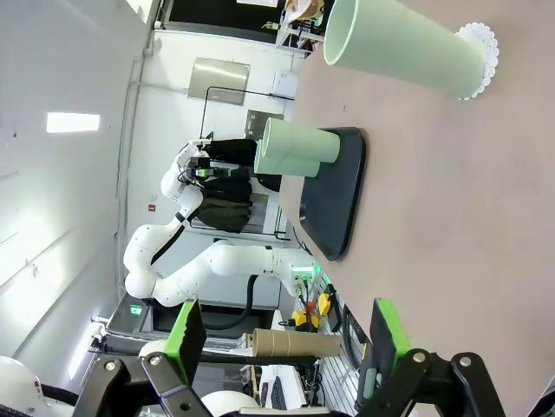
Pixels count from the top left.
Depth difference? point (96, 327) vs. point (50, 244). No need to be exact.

1.1 m.

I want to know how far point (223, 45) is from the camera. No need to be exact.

3.9 m.

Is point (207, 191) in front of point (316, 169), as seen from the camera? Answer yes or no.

No.

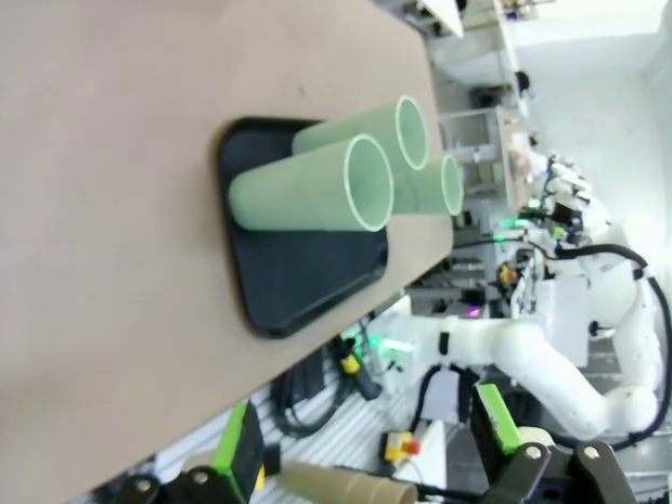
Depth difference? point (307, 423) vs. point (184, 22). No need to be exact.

0.4 m.

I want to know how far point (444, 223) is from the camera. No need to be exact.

1.0 m.

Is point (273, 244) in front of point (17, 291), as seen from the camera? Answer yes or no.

No.

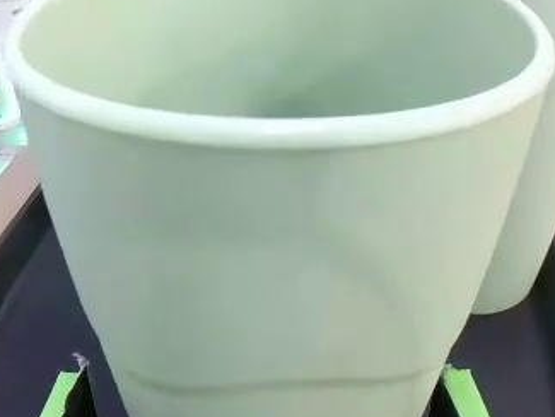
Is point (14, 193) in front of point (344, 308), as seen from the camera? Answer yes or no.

No.

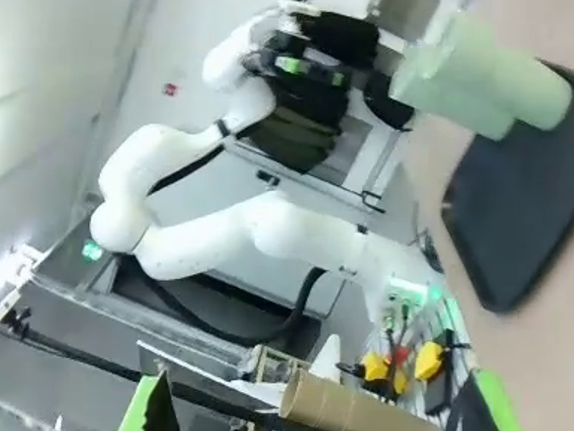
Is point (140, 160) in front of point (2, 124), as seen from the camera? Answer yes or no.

Yes.

